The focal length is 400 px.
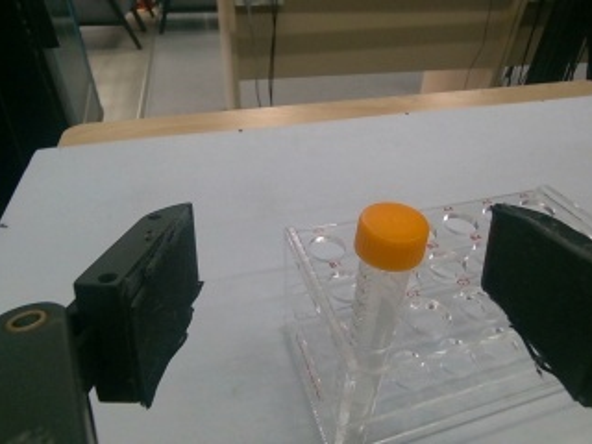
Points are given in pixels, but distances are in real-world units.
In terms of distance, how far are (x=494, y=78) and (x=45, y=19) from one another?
1.690 m

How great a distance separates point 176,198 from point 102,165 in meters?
0.096

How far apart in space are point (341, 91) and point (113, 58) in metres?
1.784

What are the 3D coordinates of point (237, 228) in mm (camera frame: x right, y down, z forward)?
(-44, 5, 302)

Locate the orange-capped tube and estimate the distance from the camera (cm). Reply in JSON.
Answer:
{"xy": [382, 296], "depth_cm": 12.7}

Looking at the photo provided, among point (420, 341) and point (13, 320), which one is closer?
point (13, 320)

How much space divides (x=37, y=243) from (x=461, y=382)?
0.934ft

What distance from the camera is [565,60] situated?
1387 mm

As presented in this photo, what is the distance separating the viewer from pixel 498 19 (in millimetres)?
1575

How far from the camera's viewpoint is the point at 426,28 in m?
1.559

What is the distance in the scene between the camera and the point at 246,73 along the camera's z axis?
1546mm

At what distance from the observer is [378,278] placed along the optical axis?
122 millimetres

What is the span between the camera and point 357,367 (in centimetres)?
13.5

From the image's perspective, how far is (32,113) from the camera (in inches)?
47.01

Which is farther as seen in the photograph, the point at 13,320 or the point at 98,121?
the point at 98,121

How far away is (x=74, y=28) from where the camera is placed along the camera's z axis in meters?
1.611

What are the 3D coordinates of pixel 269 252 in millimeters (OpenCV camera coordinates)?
(-19, 21, 282)
